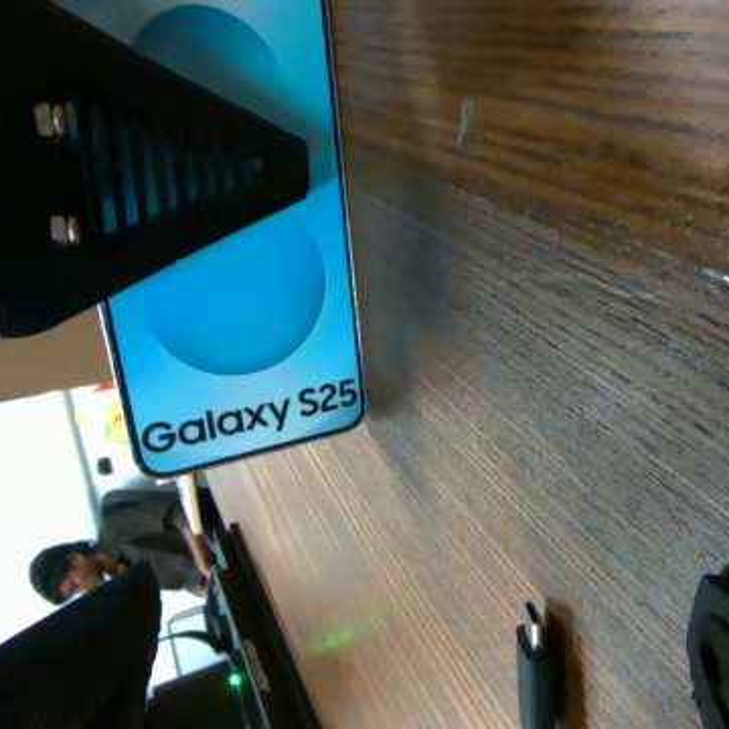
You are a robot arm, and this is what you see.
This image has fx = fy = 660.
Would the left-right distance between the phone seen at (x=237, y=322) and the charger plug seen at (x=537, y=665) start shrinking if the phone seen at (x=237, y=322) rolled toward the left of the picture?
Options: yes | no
no
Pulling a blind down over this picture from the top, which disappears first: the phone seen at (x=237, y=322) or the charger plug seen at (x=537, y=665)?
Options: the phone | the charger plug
the phone
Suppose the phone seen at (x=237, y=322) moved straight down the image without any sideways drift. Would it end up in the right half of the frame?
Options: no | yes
no
